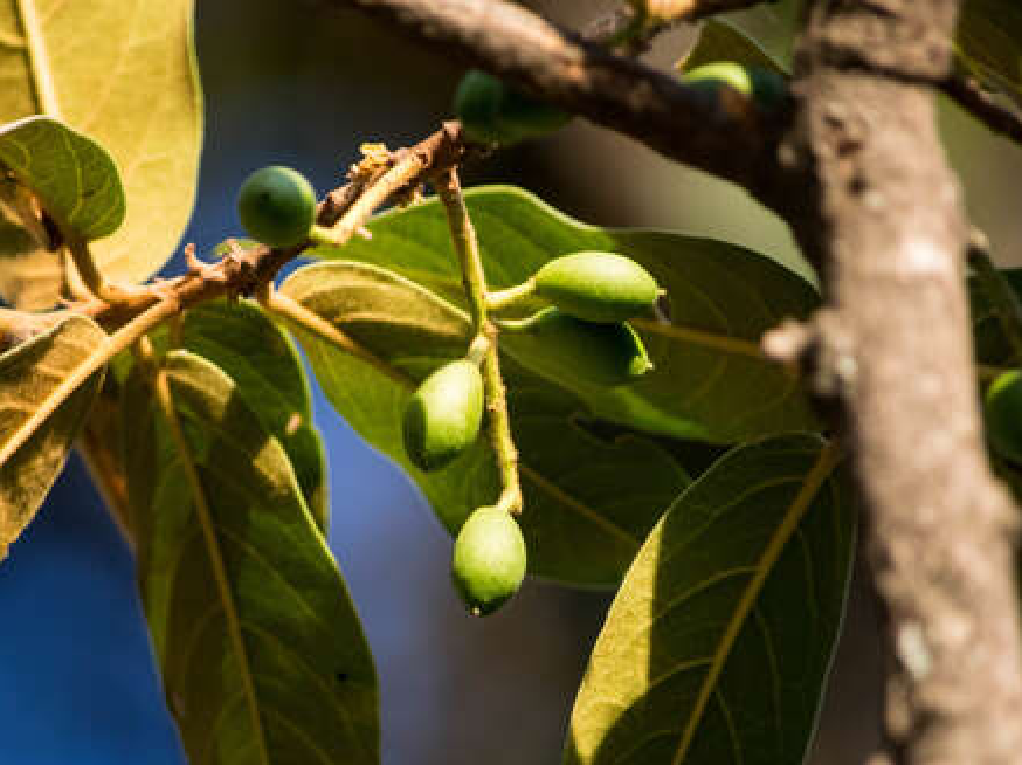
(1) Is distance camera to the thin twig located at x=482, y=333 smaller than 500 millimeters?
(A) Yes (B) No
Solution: (A)
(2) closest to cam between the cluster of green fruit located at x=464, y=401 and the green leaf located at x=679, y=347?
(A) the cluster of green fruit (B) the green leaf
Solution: (A)
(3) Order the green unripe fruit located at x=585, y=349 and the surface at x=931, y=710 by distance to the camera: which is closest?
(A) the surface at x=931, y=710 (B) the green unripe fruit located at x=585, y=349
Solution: (A)
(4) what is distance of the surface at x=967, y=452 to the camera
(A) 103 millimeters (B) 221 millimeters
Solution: (B)
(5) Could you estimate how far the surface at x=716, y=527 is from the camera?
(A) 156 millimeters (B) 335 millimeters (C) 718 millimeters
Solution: (B)
